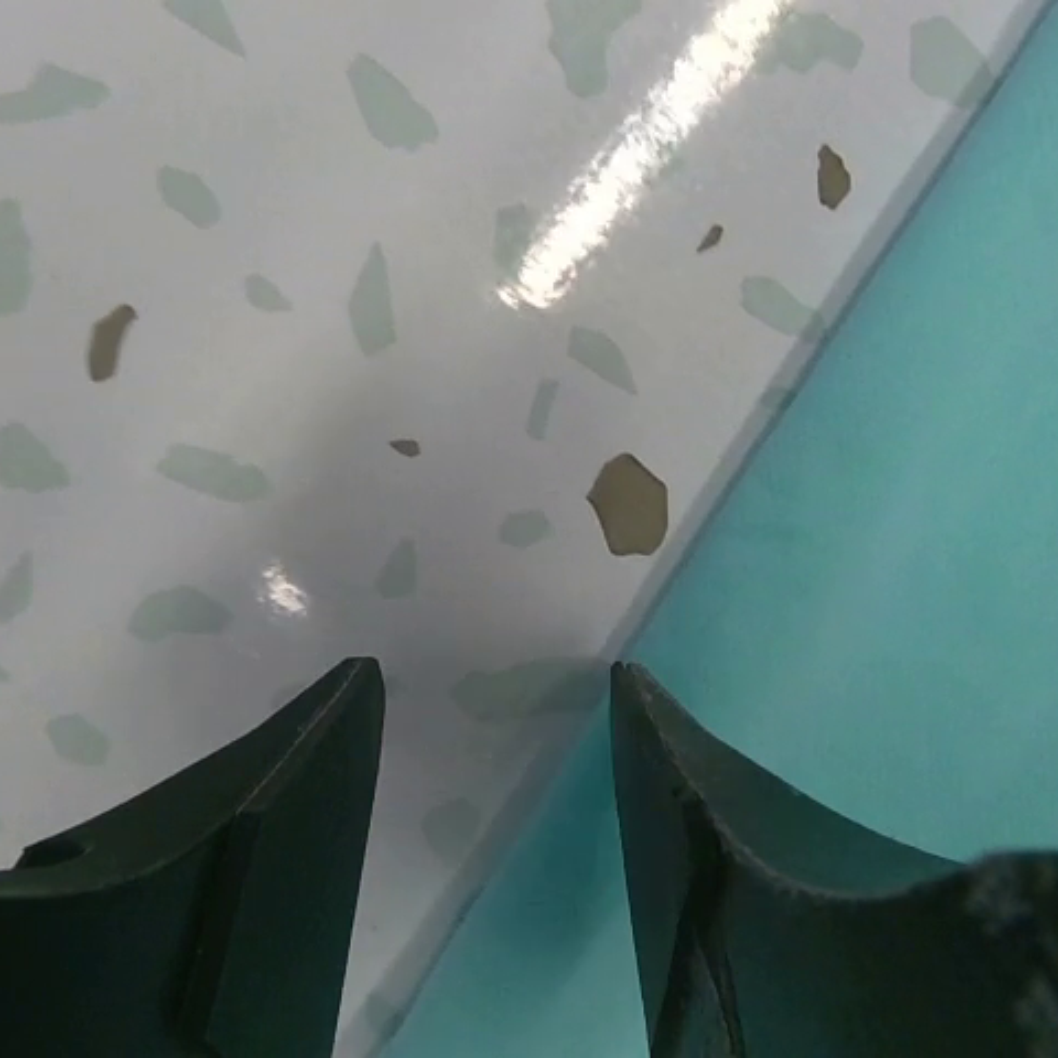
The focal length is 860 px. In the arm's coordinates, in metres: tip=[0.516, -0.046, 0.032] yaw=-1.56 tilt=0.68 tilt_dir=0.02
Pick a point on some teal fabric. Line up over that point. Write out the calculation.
Teal fabric: pixel (951, 607)
Spot straight below the gripper: (497, 653)
Gap right in the image ~ 0.087 m
Gap up in the image ~ 0.008 m
Image right, in the arm's axes = (cos(yaw), sin(yaw)) = (cos(-1.56), sin(-1.56)) = (0.011, -1.000)
Image up, in the arm's axes = (-sin(yaw), cos(yaw)) = (1.000, 0.011)
Move = gap right * image right + gap up * image up = 0.087 * (0.011, -1.000) + 0.008 * (1.000, 0.011) = (0.009, -0.087) m
New position = tip + move = (0.516, -0.046) + (0.009, -0.087) = (0.525, -0.133) m
Distance to move = sqrt(0.009**2 + (-0.087)**2) = 0.087 m
Lined up already (within 0.02 m)? 0.087 >= 0.02, so no
